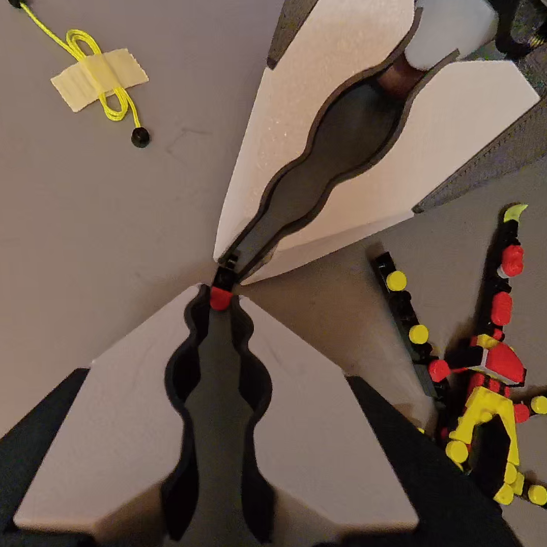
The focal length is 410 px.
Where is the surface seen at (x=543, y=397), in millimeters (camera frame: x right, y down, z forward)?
(121, 58, 195)

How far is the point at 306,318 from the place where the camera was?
0.560 ft

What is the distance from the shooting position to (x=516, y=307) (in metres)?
0.214

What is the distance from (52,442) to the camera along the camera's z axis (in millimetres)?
69

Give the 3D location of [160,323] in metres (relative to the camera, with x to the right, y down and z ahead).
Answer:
(-0.032, 0.014, 0.109)

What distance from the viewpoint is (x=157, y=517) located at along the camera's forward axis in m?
0.061

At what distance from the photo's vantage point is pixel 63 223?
0.145m

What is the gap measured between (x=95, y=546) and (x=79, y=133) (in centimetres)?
14.7

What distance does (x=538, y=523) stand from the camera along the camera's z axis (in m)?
0.183

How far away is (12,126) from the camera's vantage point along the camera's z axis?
14.9 centimetres

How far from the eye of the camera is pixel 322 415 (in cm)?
8.2

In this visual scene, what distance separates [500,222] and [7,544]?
0.783 ft

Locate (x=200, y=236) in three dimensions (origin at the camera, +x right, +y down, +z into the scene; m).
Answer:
(-0.030, -0.013, 0.164)

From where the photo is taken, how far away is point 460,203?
0.720 feet

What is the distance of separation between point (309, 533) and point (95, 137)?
15.4 centimetres
